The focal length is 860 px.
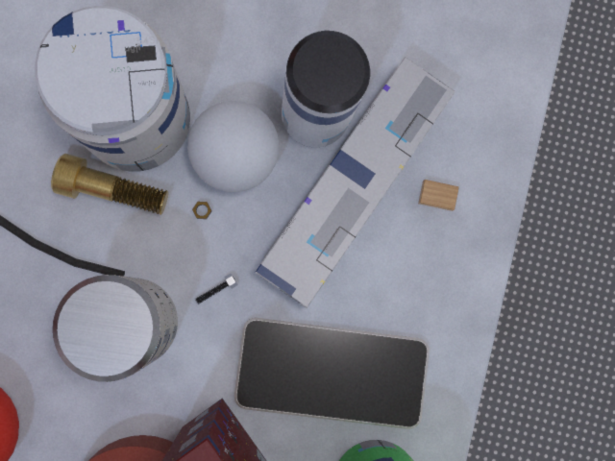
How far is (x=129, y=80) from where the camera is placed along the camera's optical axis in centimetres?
51.3

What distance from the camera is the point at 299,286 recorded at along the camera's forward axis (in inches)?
24.48

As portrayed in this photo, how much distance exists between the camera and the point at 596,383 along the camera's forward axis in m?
1.618

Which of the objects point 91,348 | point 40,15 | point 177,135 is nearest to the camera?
point 91,348

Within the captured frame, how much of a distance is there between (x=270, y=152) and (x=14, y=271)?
0.215 meters

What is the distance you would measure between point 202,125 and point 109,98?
105 mm

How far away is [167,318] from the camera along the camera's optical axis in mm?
580

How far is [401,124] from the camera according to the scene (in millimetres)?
635

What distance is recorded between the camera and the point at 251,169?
23.87 inches

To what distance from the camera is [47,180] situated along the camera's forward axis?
654 mm

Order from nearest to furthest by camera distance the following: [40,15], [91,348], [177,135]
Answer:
[91,348]
[177,135]
[40,15]

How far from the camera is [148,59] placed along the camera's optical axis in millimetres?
514

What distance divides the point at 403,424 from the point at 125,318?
9.32 inches

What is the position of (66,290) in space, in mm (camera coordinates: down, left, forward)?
(45, 182, 649)

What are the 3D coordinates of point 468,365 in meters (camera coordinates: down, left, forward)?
(0.104, -0.124, 0.661)

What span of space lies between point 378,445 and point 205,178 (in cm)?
23.1

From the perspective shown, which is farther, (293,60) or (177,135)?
(177,135)

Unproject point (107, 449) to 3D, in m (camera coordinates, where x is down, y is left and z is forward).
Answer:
(0.154, 0.140, 0.603)

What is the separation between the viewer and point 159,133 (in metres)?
0.564

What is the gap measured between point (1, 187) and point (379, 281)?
29.6 cm

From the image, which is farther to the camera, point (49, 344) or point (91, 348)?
point (49, 344)

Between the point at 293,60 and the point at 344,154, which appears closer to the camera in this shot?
the point at 293,60

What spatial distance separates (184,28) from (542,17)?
11.16 inches
